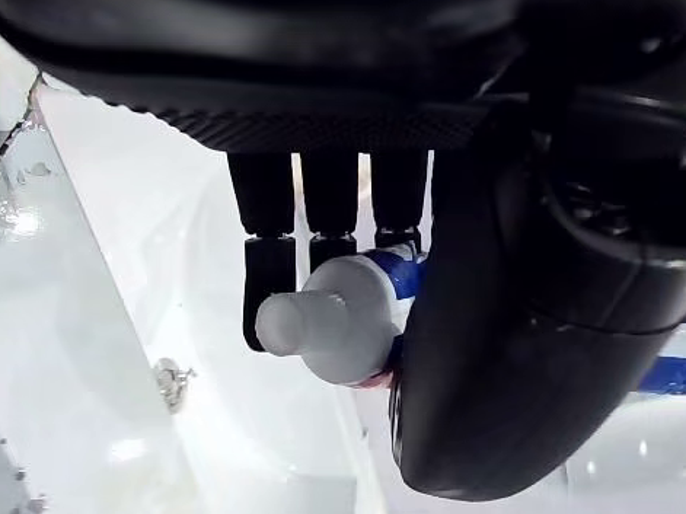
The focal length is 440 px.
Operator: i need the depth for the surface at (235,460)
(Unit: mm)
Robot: 541 millimeters
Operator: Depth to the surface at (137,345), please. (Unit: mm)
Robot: 233 millimeters
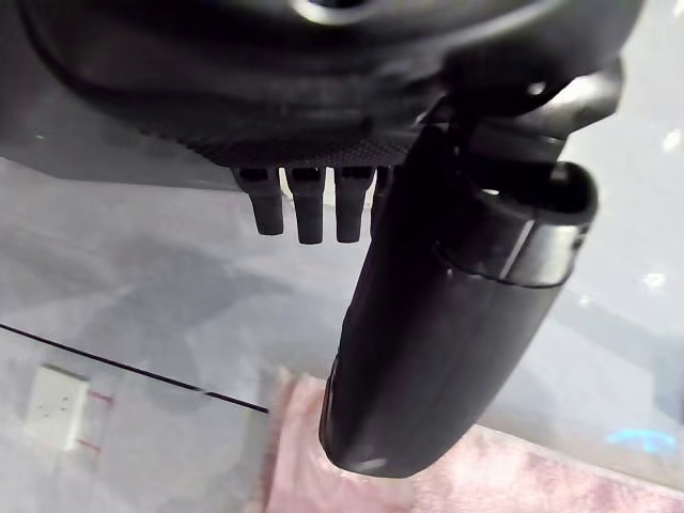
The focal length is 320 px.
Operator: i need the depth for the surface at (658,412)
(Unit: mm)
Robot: 255 millimeters
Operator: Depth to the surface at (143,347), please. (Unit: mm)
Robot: 415 millimeters
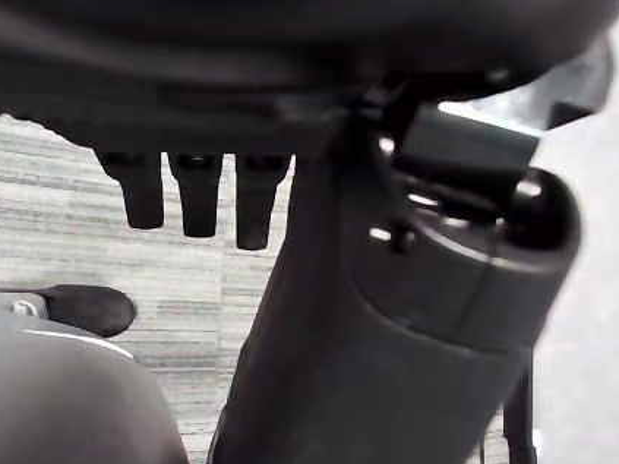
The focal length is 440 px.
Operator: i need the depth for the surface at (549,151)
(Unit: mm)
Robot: 899 millimeters
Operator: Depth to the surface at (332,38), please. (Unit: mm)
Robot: 50 millimeters
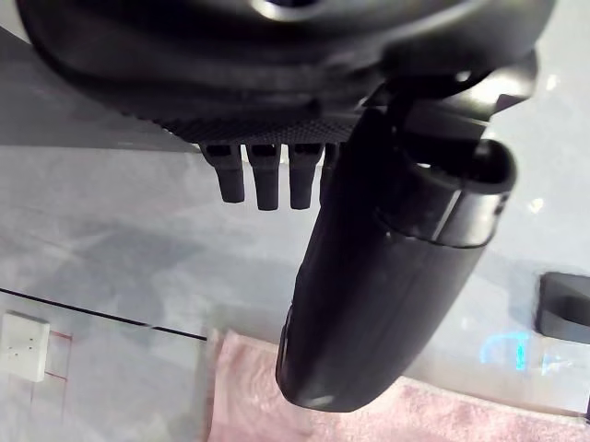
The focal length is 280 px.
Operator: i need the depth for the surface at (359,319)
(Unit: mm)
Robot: 62 millimeters
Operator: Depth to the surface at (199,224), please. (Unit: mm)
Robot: 378 millimeters
